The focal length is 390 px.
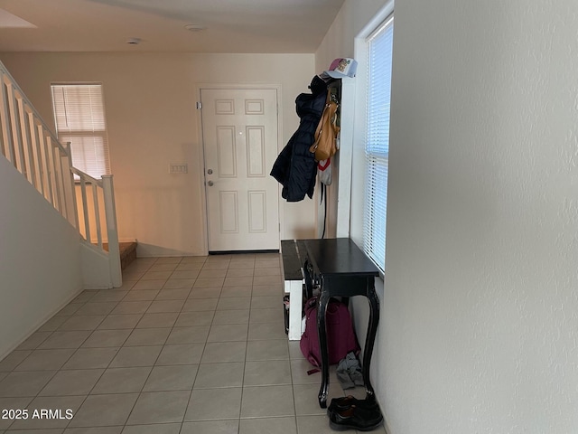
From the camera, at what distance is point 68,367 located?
2443 millimetres

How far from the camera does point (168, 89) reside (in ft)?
14.6

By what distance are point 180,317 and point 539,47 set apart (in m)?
2.93

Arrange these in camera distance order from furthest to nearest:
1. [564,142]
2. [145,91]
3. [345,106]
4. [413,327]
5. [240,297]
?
[145,91], [240,297], [345,106], [413,327], [564,142]

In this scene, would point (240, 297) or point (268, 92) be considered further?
point (268, 92)

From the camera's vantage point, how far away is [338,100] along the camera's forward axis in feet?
8.52

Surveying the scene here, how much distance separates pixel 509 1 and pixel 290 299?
2.14m

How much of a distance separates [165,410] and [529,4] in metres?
2.20

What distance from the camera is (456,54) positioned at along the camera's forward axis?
3.63 feet

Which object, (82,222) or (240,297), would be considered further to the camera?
(82,222)

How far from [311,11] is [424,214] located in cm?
225

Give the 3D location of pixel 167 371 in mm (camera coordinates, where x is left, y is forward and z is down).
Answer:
(735, 2387, 931)

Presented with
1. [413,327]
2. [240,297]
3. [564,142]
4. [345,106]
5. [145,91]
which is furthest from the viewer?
[145,91]

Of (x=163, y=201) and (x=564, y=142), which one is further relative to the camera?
(x=163, y=201)

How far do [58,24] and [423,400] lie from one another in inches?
148

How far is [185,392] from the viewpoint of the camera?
2178mm

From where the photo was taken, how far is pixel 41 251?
305 centimetres

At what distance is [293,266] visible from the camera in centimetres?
275

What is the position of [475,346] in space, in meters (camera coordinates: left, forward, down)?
(-0.49, 1.04, 0.34)

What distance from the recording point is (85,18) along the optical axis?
3.10 m

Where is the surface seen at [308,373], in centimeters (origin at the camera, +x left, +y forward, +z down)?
(-11, 233, 93)

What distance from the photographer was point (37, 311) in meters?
2.97

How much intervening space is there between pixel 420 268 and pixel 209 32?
3024 mm
